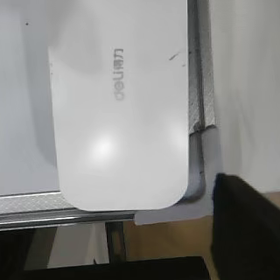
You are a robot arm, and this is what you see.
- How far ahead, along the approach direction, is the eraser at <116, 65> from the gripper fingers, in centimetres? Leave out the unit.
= 8.9
